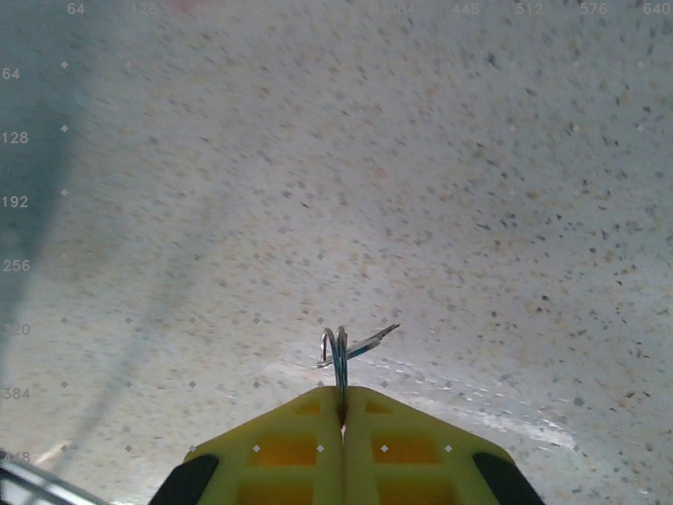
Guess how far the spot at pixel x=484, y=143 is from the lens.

Roughly 17.1 centimeters from the viewpoint.

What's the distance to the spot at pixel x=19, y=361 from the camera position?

32.1 centimeters or so.

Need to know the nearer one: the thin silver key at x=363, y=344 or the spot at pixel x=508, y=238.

the spot at pixel x=508, y=238

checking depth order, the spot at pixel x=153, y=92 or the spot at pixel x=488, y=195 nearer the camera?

I'd say the spot at pixel x=488, y=195.

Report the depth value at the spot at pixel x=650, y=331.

About 15.4 centimeters from the camera.

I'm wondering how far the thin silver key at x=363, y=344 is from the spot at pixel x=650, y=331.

11.6 centimeters

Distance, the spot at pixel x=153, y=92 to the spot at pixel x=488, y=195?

About 19.8 centimeters, straight-line.

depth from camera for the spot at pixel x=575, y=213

It's 16.0 centimeters away.

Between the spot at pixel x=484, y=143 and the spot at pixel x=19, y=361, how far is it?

Approximately 37.0 centimeters.

